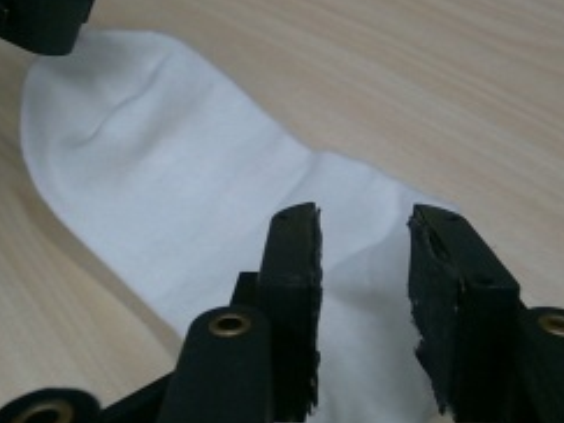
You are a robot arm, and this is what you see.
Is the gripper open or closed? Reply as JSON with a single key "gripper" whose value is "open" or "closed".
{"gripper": "open"}
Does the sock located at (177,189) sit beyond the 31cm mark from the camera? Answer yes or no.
No
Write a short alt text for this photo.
Black robot gripper over a white sock
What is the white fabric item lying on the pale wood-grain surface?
A sock
